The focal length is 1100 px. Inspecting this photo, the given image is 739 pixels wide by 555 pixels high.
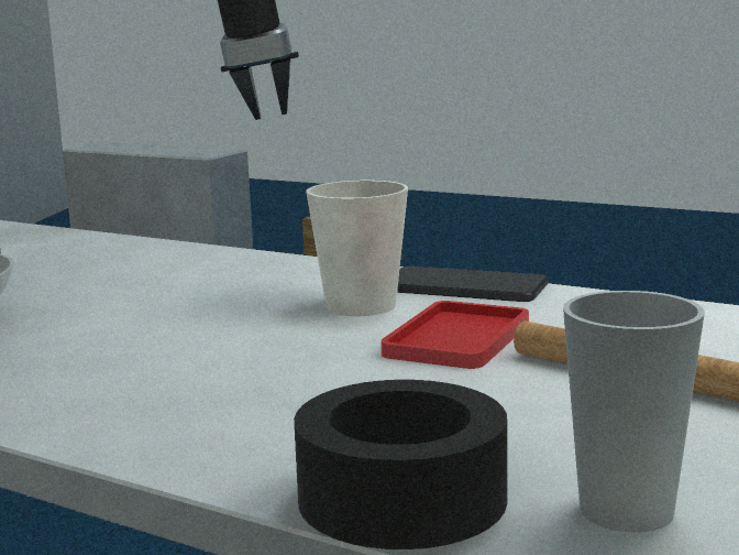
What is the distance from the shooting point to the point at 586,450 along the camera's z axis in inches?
22.01

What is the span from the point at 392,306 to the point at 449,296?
0.210ft

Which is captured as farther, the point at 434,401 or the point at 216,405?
the point at 216,405

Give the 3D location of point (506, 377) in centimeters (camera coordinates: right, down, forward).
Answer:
(9.7, 7.0, 78.3)

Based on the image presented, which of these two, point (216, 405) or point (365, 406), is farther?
point (216, 405)

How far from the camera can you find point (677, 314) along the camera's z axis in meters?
0.570

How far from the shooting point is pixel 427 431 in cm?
62.9

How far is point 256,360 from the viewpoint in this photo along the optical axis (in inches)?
32.79

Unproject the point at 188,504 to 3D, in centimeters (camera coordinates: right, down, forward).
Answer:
(-10.0, 12.6, 60.6)

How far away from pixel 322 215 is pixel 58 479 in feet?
1.126

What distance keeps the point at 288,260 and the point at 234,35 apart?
36.6cm

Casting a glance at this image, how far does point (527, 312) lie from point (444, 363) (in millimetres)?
118

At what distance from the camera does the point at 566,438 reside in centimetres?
67.5

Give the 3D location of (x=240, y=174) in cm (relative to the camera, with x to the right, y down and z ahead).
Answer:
(-26.8, -21.4, 227.6)

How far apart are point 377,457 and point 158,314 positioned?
46.7 cm

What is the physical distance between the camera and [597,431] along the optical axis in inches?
21.60

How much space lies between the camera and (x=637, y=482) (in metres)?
0.549

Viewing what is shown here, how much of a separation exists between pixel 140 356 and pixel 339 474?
34.7cm

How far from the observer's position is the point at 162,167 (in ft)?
7.392

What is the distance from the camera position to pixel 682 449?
0.558 m
